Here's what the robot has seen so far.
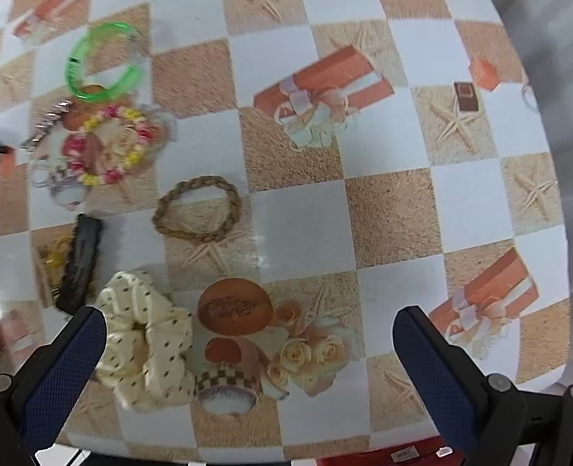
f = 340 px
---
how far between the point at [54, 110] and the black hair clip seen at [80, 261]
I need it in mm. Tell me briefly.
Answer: Estimated: 141 mm.
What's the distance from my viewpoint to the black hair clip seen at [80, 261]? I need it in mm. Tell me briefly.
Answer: Around 228 mm.
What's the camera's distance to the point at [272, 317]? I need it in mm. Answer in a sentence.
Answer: The camera is 234 mm from the point at [272, 317].
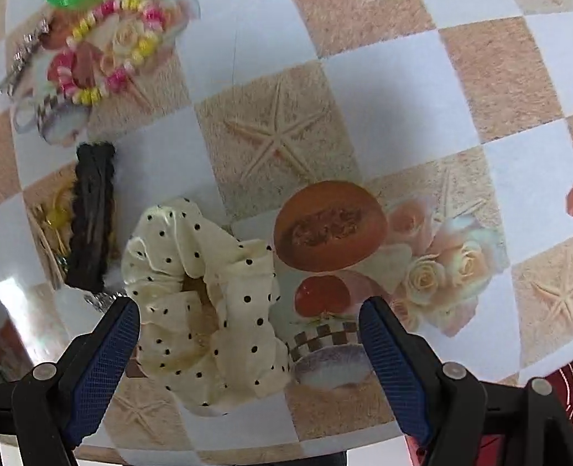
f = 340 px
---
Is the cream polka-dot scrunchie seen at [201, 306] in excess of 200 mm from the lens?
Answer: nope
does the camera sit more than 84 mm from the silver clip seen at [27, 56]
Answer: yep
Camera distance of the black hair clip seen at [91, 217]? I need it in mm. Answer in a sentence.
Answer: The camera is 161 mm from the black hair clip seen at [91, 217].
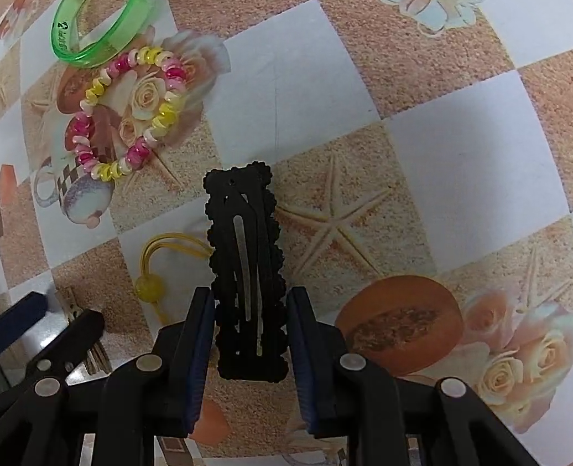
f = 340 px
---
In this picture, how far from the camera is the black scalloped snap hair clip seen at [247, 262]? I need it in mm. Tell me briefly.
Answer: 122 mm from the camera.
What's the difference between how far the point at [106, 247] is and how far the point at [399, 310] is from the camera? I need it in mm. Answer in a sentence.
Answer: The point at [106, 247] is farther by 32 mm.
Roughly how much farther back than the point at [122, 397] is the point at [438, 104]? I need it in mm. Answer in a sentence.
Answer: It's 53 mm farther away.
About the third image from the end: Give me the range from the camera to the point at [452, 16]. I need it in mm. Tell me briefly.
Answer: Around 234 mm.
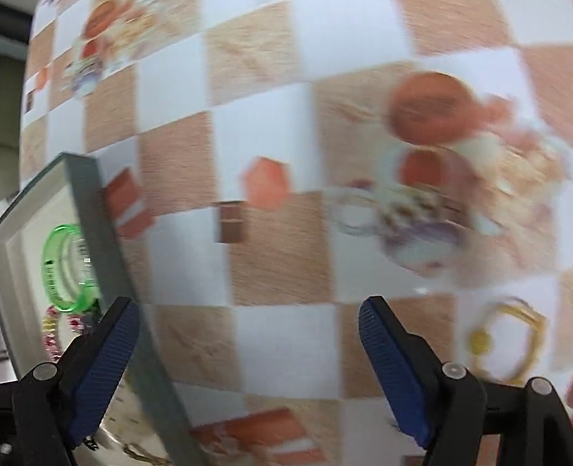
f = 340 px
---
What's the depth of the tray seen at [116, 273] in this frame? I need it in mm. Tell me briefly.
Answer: Roughly 229 mm from the viewpoint.
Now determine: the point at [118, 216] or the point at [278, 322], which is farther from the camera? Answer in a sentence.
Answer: The farther one is the point at [118, 216].
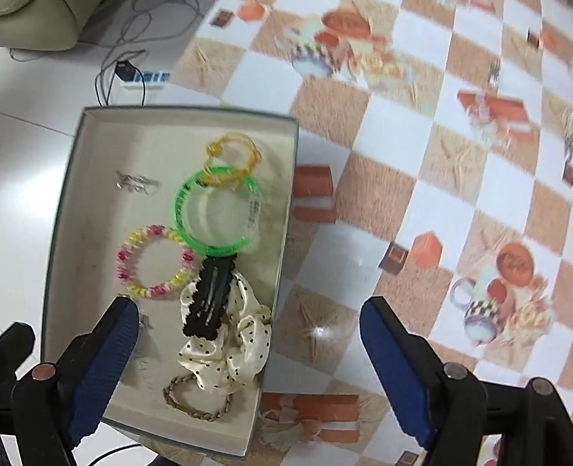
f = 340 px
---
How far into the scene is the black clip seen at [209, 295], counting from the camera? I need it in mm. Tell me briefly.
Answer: Roughly 266 mm.
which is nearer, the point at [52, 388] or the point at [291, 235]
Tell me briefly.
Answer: Looks like the point at [52, 388].
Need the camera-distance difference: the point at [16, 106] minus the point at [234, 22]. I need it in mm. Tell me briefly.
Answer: 616 mm farther.
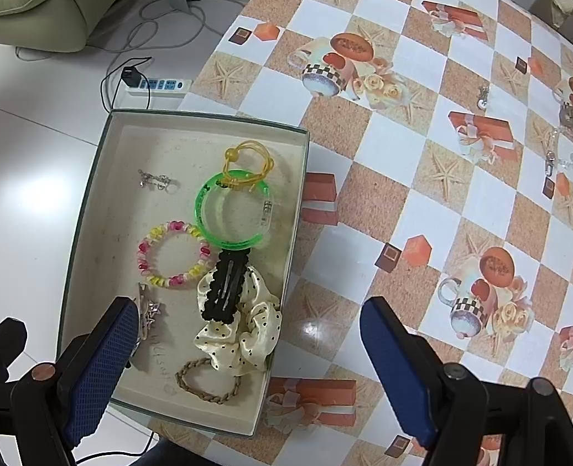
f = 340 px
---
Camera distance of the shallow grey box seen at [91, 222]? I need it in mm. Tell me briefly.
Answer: Close to 311 mm.
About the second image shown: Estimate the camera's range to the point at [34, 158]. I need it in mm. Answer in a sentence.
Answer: I'd say 170 mm.
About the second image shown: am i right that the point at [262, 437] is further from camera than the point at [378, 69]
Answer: yep
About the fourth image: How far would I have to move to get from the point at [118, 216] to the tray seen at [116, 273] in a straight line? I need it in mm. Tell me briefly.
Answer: Around 45 mm.
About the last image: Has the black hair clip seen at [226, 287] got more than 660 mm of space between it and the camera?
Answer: nope
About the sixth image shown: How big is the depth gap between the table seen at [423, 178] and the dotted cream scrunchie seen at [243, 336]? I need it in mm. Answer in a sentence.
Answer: The table seen at [423, 178] sits 55 mm further back.
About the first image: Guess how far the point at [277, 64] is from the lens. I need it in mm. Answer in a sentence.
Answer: It's 236 mm away.
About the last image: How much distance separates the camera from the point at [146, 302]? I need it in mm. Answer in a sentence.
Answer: It's about 310 mm away.
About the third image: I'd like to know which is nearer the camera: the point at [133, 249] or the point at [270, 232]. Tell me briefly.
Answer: The point at [270, 232], by the look of it.
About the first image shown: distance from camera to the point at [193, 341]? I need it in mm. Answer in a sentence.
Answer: I'd estimate 235 mm.
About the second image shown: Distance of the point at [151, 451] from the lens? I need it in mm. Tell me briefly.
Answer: Roughly 185 mm from the viewpoint.
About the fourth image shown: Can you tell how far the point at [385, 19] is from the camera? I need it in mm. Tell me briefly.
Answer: Approximately 168 mm.
